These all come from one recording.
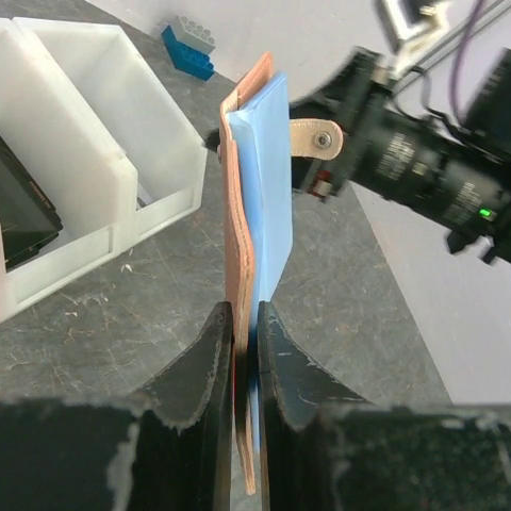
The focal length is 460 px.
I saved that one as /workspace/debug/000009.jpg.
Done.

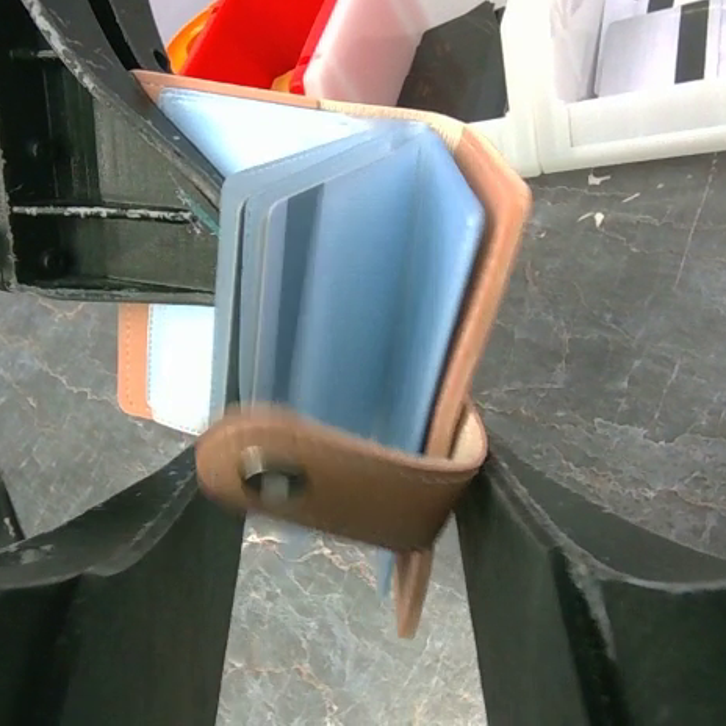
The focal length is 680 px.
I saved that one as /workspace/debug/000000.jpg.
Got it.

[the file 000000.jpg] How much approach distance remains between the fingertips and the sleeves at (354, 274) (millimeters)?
5 millimetres.

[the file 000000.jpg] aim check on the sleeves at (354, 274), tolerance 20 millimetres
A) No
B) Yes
A

